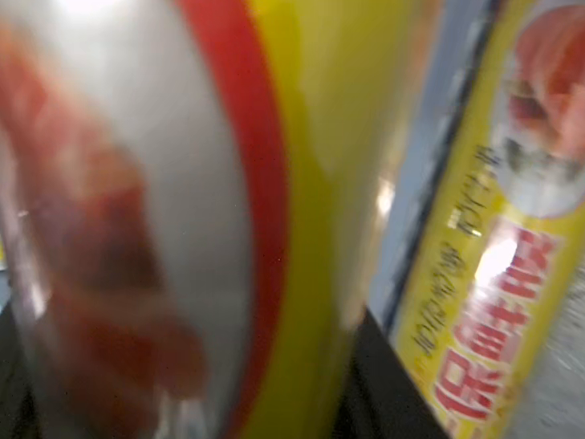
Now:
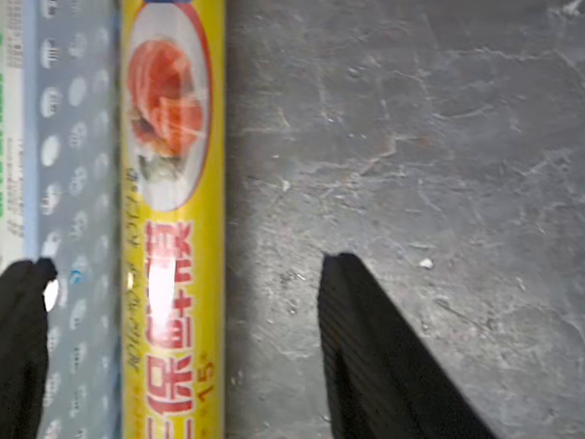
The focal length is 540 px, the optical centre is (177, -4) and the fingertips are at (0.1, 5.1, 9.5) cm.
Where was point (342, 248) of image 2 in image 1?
out of view
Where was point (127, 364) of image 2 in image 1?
[412, 342]
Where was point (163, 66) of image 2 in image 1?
out of view
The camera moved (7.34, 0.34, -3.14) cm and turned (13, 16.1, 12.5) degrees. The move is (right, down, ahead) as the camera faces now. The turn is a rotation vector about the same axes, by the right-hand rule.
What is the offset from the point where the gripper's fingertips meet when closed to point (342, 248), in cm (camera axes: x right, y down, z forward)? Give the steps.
Same point in image 1: out of view, so can't triangulate
Depth by eye ≈ 20.3 cm
Right of the camera ≈ 6.2 cm
Down from the camera ≈ 8.8 cm
Offset = (right, down, depth) − fingertips = (6.2, 8.8, 20.3) − (0.1, 5.1, 9.5) = (6.1, 3.7, 10.8) cm
Is that point where the fingertips would close? no
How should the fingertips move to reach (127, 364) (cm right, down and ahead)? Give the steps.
Same point in image 1: (412, 342)
Lens distortion: small
Corrected for the turn = (412, 342) rotated by (-13, -16.1, -12.5) degrees = (358, 443)
Disparity in x = 358 − 127 = 231 px
Pixels from centre = 358 − 177 = 181 px
Depth = (focal length × move right − pixels from centre × move ahead) ÷ disparity = (540 × 7.34 − 181 × (-3.14)) ÷ 231 = (3963.6 − (-568.34)) ÷ 231 = 4531.94 ÷ 231 = 19.6 cm
Right of the camera ≈ -1.8 cm
Down from the camera ≈ 12.5 cm
Offset = (right, down, depth) − fingertips = (-1.8, 12.5, 19.6) − (0.1, 5.1, 9.5) = (-1.9, 7.4, 10.1) cm
Is that point where the fingertips would close? no
